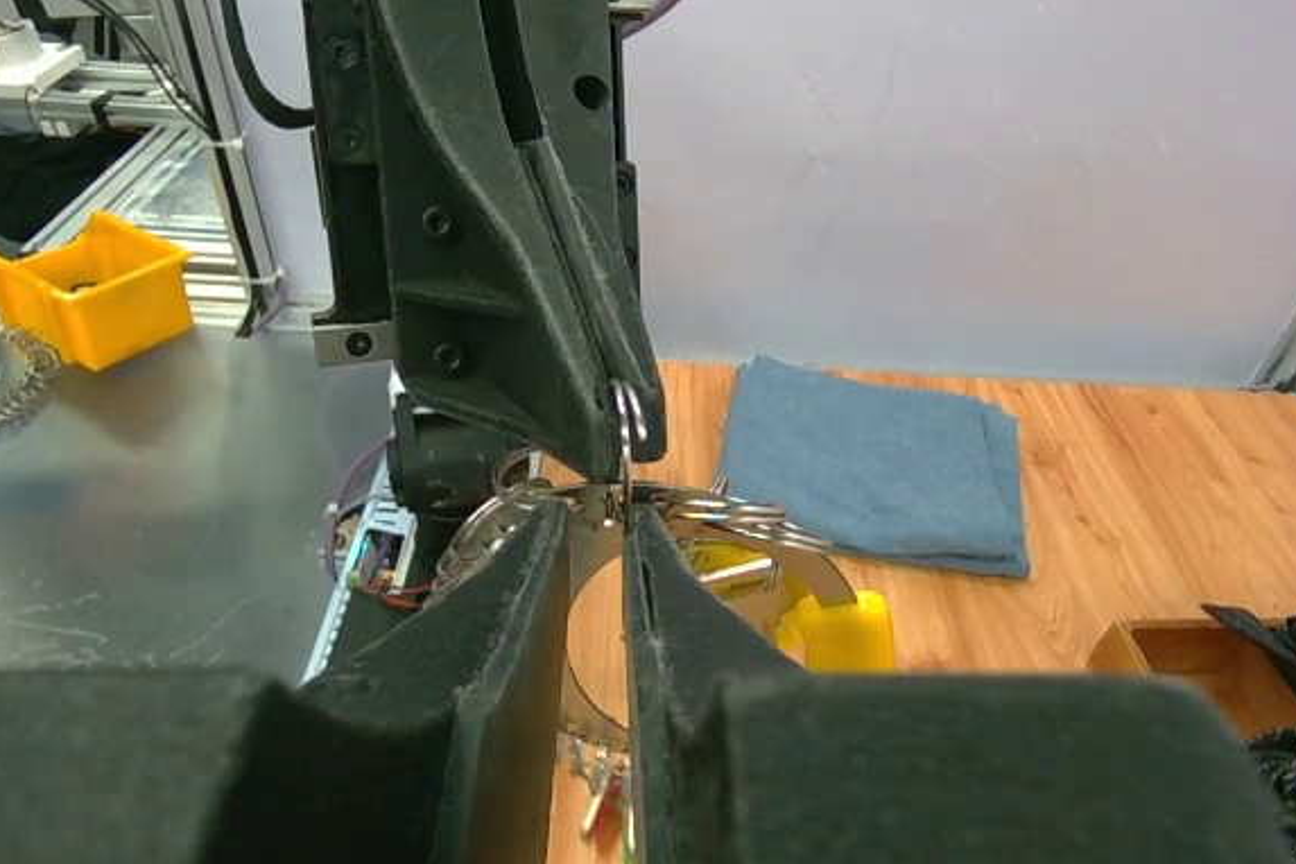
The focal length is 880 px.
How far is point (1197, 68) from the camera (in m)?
0.70
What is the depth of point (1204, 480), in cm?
74.3
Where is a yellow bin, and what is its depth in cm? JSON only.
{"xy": [105, 295], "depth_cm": 74.9}
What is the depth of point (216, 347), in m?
0.83
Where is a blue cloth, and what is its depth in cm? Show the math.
Location: (899, 471)
Endpoints: (724, 438), (1022, 497)
Apparent size = √((1022 − 724)² + (497 − 438)²) = 304 px
Real size ≈ 23.8 cm
Depth = focal length × real size / apparent size = 880 × 23.8 / 304 = 68.9 cm
